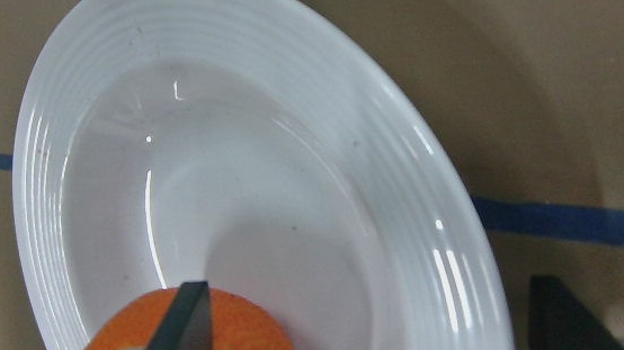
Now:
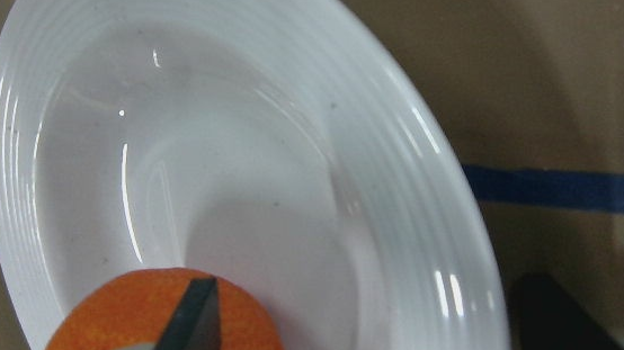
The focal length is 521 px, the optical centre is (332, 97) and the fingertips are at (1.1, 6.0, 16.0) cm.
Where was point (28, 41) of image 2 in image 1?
[62, 71]
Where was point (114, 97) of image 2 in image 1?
[140, 124]
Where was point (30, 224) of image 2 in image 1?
[56, 242]
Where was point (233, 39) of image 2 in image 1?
[259, 77]
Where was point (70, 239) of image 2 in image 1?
[93, 256]
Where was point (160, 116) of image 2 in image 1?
[184, 142]
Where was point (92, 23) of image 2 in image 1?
[126, 57]
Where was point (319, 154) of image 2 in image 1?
[336, 182]
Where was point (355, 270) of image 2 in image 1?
[369, 290]
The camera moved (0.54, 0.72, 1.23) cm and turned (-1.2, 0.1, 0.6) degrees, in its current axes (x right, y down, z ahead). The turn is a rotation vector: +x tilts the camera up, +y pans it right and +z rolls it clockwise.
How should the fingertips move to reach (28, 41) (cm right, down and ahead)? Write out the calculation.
Same point in image 1: (62, 71)
Lens distortion: small
Corrected for the turn = (62, 71) rotated by (1.2, -0.1, -0.6) degrees = (60, 63)
Shift in x = 60 - 28 = 32 px
Pixels from centre = 60 - 332 = -272 px
Depth = (focal length * move right - pixels from centre * move ahead) / shift = (521 * 0.54 - (-272) * 1.23) / 32 = (281.34 - (-334.56)) / 32 = 615.9 / 32 = 19.2 cm
Right of the camera = (x - centre x) * depth / focal length = (28 - 332) * 19.2 / 521 = -11.2 cm
Down from the camera = (y - centre y) * depth / focal length = (41 - 97) * 19.2 / 521 = -2.1 cm
Offset = (right, down, depth) - fingertips = (-11.2, -2.1, 19.2) - (1.1, 6.0, 16.0) = (-12.3, -8.1, 3.2) cm
Between the fingers? no
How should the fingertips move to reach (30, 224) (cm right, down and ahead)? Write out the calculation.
Same point in image 1: (56, 242)
Lens distortion: small
Corrected for the turn = (56, 242) rotated by (1.2, -0.1, -0.6) degrees = (58, 233)
Shift in x = 58 - 30 = 28 px
Pixels from centre = 58 - 332 = -274 px
Depth = (focal length * move right - pixels from centre * move ahead) / shift = (521 * 0.54 - (-274) * 1.23) / 28 = (281.34 - (-337.02)) / 28 = 618.36 / 28 = 22.1 cm
Right of the camera = (x - centre x) * depth / focal length = (30 - 332) * 22.1 / 521 = -12.8 cm
Down from the camera = (y - centre y) * depth / focal length = (224 - 97) * 22.1 / 521 = 5.4 cm
Offset = (right, down, depth) - fingertips = (-12.8, 5.4, 22.1) - (1.1, 6.0, 16.0) = (-13.9, -0.6, 6.1) cm
Between the fingers? no
